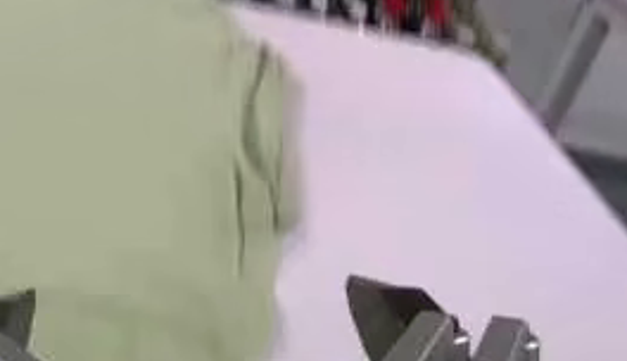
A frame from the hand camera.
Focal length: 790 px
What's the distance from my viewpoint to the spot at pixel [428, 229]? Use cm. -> The spot at pixel [428, 229] sits about 40.6 cm away.
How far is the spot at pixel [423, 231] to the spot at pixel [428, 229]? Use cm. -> 0.4 cm
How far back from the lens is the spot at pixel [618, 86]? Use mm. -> The depth is 2207 mm.
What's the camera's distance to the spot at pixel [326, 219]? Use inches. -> 15.1 in.
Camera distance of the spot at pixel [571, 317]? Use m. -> That's 0.381 m.
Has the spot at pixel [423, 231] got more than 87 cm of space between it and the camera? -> no
